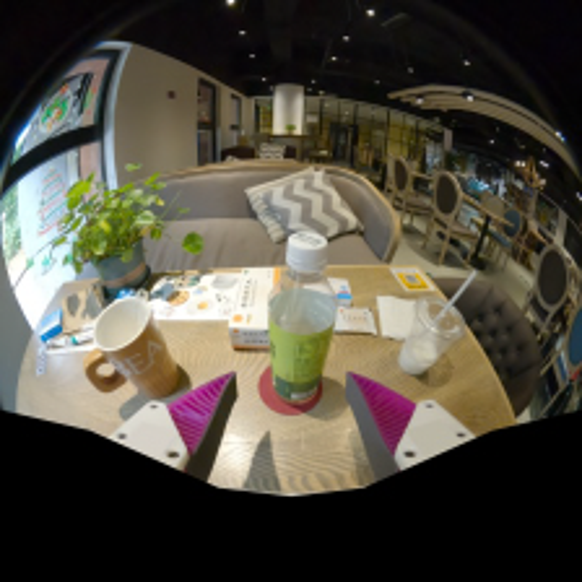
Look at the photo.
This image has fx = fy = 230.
Input: Work out how far the spot at pixel (x=404, y=393) is from the camera's viewpoint. Round it. Write numbers in words.
Output: twenty-eight centimetres
Input: What depth does the camera see the pot at pixel (x=123, y=271) at? Round it. Write numbers in words.
Output: thirty-eight centimetres
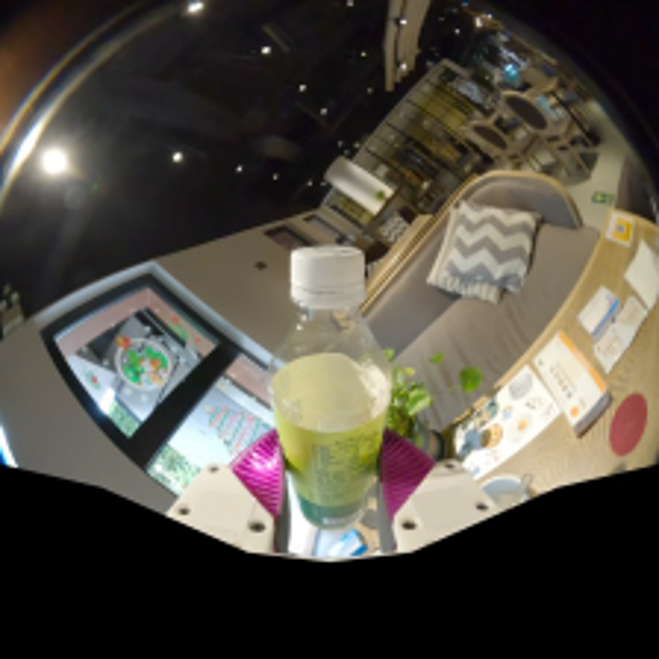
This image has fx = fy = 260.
Input: Work out how far the dark tray at pixel (x=133, y=360) is from the camera's viewpoint. Round it. Write numbers in words.
Output: one hundred eighteen centimetres
Input: What depth does the camera see the spot at pixel (x=242, y=189) at? Round it. Write numbers in words.
Output: two hundred eighty centimetres
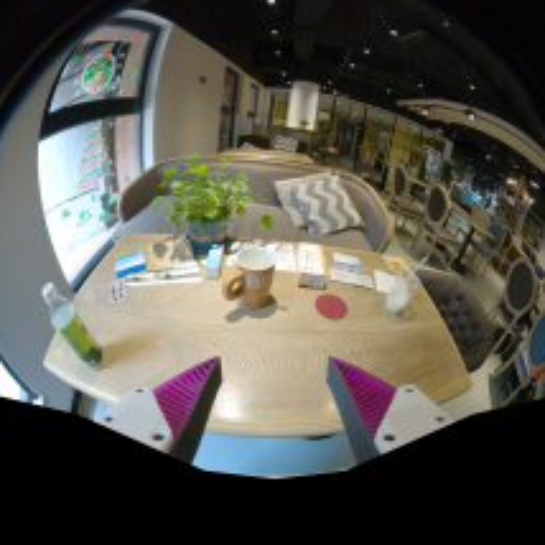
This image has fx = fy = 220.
Input: Work out how far the tabletop at pixel (x=271, y=370) is from the camera's viewpoint. Round it. Write numbers in words.
Output: forty-one centimetres
Input: What depth does the camera see the spot at pixel (x=182, y=339) at? Round it. Write numbers in words.
Output: forty-four centimetres
